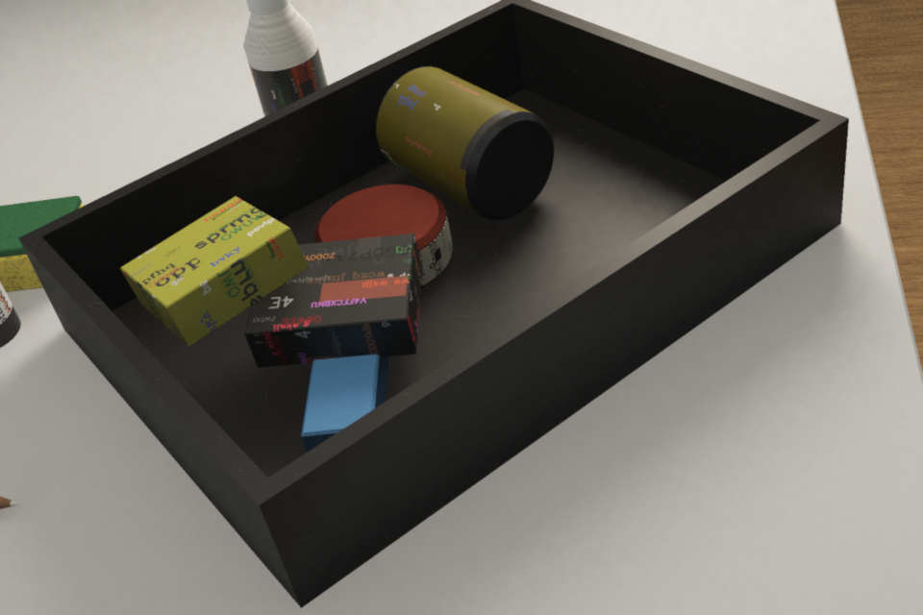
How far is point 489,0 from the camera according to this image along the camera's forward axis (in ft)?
3.338

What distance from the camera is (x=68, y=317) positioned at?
679 millimetres

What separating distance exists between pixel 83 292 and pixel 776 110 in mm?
418

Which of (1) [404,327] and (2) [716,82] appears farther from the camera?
(2) [716,82]

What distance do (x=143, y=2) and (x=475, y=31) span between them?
1.568 feet

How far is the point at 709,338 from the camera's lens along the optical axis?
2.061 ft

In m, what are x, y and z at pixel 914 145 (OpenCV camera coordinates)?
(0.831, -0.297, 2.045)

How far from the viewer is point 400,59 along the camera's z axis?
0.789 m

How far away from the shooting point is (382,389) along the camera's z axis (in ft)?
2.023

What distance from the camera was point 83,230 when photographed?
27.32 inches

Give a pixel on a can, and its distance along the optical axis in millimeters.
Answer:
(465, 142), 701 millimeters

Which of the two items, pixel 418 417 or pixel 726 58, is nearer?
pixel 418 417

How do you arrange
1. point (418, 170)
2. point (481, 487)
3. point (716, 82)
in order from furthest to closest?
point (418, 170), point (716, 82), point (481, 487)

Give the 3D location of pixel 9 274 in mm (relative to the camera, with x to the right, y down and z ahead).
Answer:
(-308, -23, 761)

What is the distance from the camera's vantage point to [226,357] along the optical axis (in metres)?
0.676

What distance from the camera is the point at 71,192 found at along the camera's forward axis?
865 millimetres

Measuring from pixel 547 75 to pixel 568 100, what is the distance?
2.6 cm

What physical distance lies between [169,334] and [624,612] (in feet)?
1.143
